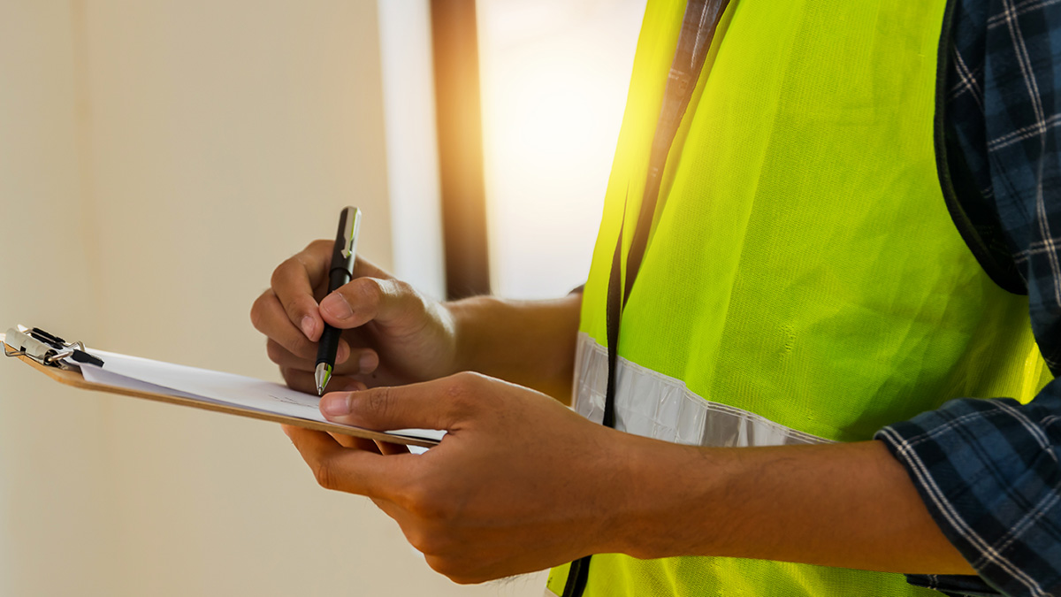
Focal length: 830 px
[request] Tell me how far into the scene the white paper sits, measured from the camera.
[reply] ~59.7 centimetres
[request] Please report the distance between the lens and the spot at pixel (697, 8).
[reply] ~73.2 centimetres
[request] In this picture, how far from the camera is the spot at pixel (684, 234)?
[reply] ~68.8 centimetres
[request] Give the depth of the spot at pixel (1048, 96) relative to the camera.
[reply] ~50.0 centimetres
